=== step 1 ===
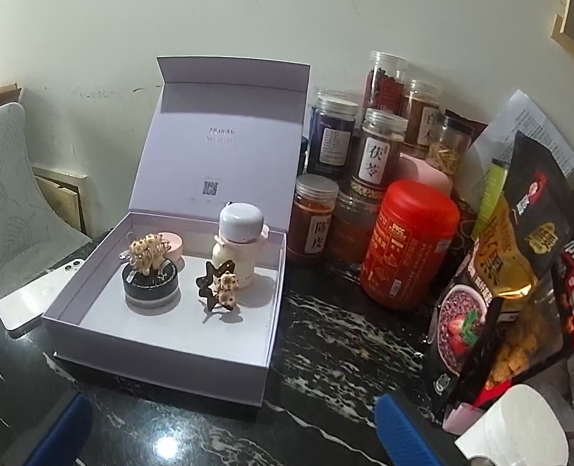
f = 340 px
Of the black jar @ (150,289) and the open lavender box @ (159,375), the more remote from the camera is the black jar.
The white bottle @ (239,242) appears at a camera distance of 38 centimetres.
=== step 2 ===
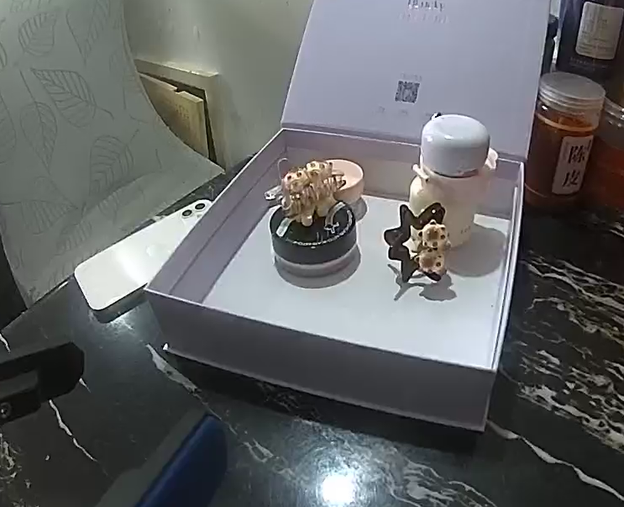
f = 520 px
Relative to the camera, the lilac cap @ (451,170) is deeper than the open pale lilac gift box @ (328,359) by 6 centimetres.
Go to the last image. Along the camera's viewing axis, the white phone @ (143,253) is 44 centimetres out.
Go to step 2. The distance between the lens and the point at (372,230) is 44 centimetres.
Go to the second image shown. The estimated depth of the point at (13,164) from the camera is 82 centimetres.
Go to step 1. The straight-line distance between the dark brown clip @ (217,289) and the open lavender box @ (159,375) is 12 centimetres.
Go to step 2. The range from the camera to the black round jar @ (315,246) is 38 centimetres.
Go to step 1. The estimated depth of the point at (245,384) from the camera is 27 centimetres.
